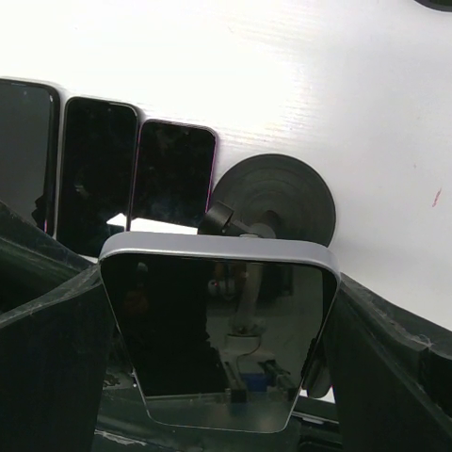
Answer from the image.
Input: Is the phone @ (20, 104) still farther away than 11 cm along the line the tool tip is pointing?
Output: Yes.
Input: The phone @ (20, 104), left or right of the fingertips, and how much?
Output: 18.7 cm to the left.
